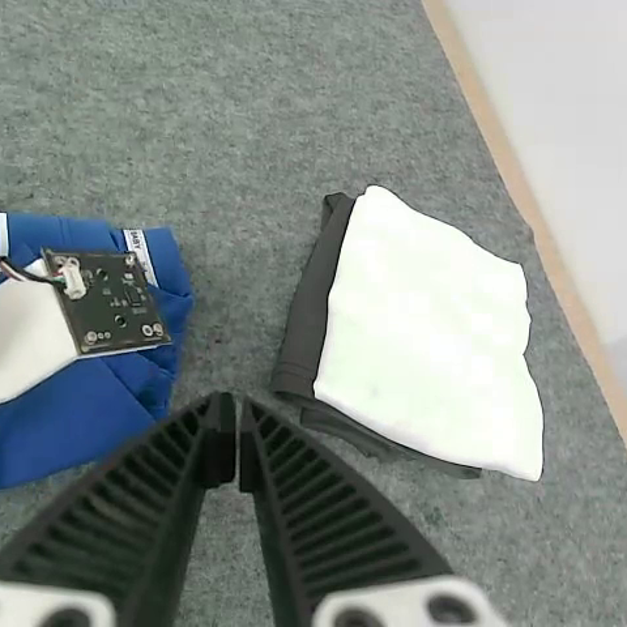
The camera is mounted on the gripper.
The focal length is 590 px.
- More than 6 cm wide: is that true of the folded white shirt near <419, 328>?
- yep
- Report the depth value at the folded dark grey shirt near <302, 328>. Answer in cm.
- approximately 36.7 cm
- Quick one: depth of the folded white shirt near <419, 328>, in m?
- approximately 0.377 m
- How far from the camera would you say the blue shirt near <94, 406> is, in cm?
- approximately 28.7 cm
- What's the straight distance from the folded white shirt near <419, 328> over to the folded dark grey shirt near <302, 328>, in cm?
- approximately 7.6 cm
